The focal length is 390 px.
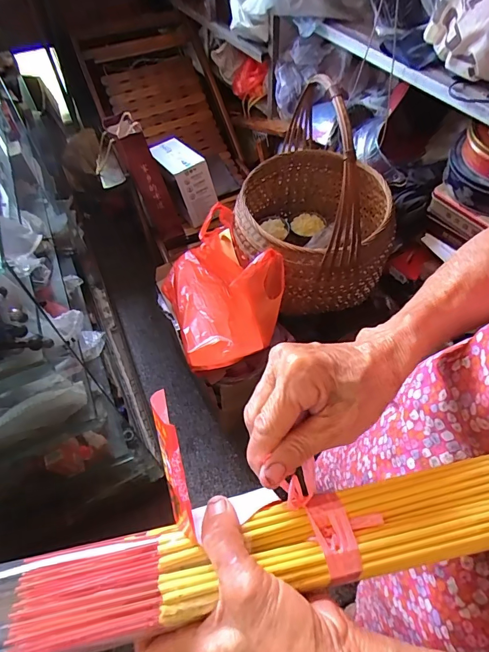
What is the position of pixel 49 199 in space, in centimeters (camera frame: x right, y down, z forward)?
(-59.1, -38.3, 119.1)

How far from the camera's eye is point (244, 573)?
0.21m

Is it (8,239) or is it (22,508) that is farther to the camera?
(22,508)

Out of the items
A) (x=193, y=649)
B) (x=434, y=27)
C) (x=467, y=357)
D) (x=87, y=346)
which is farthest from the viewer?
(x=87, y=346)

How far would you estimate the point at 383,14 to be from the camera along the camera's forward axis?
86.8cm

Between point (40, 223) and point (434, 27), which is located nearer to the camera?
point (434, 27)

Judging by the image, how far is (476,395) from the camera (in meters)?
0.28

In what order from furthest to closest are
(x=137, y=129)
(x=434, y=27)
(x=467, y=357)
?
(x=137, y=129) > (x=434, y=27) > (x=467, y=357)

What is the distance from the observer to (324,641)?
194 millimetres

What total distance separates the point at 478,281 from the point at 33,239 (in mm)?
595

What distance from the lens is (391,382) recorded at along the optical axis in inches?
10.04

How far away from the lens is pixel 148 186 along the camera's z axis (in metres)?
1.20

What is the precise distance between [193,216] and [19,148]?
1.788 feet

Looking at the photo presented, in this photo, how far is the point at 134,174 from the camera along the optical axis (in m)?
1.16

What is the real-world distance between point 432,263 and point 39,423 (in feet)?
3.42

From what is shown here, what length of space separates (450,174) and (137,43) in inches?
60.47

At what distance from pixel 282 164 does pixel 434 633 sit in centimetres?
109.8

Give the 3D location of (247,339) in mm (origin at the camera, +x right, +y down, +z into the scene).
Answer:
(7, 32, 958)

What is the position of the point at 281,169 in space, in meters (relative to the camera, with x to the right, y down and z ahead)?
(0.108, -0.461, 1.156)

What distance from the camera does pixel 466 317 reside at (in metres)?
0.31

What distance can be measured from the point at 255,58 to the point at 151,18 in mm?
732

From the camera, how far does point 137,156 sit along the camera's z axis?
1142 mm

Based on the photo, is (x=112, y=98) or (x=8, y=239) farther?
(x=112, y=98)
